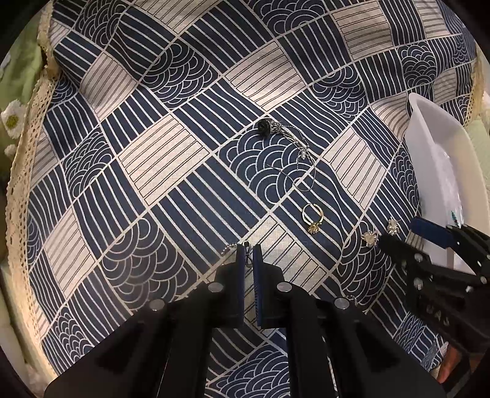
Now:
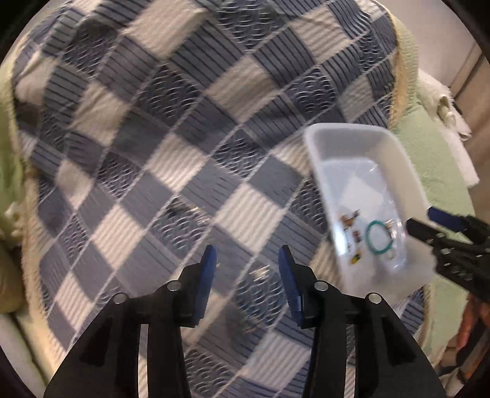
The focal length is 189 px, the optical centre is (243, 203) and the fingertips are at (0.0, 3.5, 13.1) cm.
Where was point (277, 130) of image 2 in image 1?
[381, 85]
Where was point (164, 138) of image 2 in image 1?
[263, 45]
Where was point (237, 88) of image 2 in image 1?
[361, 24]
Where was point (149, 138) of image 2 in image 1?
[243, 39]
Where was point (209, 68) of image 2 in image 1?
out of view
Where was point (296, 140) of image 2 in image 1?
[393, 103]
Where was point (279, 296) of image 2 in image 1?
[379, 272]
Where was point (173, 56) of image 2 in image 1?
out of view
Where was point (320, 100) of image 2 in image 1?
[422, 72]
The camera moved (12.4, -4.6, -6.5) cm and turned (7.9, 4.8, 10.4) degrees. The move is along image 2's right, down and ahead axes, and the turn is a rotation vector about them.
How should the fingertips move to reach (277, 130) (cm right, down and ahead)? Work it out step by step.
Match in image 1: (381, 85)
Lens distortion: too large to triangulate
Depth ≈ 28.0 cm
Right of the camera ≈ 5.3 cm
Down from the camera ≈ -11.5 cm
From the fingertips = (right, down, depth) − fingertips = (5.3, -11.5, 28.0) − (0.0, 3.5, 13.1) = (5.3, -15.0, 14.9) cm
Is that point where the fingertips would close? no
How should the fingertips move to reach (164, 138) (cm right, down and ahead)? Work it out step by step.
Match in image 1: (263, 45)
Lens distortion: too large to triangulate
Depth ≈ 24.8 cm
Right of the camera ≈ -11.7 cm
Down from the camera ≈ -9.5 cm
From the fingertips = (right, down, depth) − fingertips = (-11.7, -9.5, 24.8) − (0.0, 3.5, 13.1) = (-11.7, -13.0, 11.7) cm
Is that point where the fingertips would close? no
